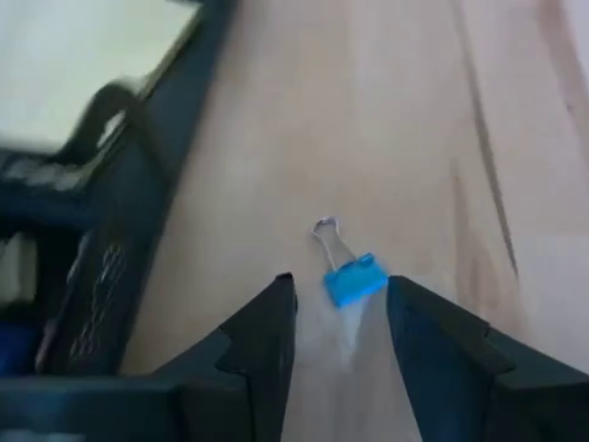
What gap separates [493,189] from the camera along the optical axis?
11.0 centimetres

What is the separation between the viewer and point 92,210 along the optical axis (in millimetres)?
92

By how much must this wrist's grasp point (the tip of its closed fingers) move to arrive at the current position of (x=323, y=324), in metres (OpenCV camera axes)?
(-0.006, 0.005, -0.013)

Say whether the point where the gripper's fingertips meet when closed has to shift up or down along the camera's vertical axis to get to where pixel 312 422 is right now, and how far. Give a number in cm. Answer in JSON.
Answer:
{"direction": "down", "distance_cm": 2.7}

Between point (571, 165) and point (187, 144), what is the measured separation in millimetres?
114

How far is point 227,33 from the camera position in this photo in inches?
5.09

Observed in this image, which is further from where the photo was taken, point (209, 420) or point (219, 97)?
point (219, 97)

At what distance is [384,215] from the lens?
0.347ft

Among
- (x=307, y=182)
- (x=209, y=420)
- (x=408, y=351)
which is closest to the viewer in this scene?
(x=209, y=420)

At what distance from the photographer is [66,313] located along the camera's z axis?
0.281ft

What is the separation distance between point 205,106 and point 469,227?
0.275 feet

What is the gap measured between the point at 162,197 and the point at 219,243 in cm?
2.1

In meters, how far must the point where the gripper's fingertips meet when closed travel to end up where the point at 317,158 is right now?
0.04

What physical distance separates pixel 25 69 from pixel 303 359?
4.41 inches

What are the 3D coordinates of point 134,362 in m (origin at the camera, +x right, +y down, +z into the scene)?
(-0.038, 0.033, 0.094)

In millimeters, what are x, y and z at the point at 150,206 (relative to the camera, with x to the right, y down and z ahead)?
(-38, -4, 107)

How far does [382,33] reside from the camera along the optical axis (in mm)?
133

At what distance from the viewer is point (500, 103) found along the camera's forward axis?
127 millimetres

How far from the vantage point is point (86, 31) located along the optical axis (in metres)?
0.12

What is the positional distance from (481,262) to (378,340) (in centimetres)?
3.5

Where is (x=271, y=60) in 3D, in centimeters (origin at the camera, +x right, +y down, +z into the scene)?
(-0.7, -5.1, 12.7)

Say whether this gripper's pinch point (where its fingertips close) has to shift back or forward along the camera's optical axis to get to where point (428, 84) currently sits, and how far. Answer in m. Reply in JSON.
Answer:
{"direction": "forward", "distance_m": 0.019}

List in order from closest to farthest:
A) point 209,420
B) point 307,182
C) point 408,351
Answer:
point 209,420
point 408,351
point 307,182

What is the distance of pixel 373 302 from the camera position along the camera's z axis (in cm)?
9.9

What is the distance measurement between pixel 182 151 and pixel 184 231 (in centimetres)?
2.4

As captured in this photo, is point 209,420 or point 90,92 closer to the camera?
point 209,420

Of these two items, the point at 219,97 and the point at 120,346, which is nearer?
the point at 120,346
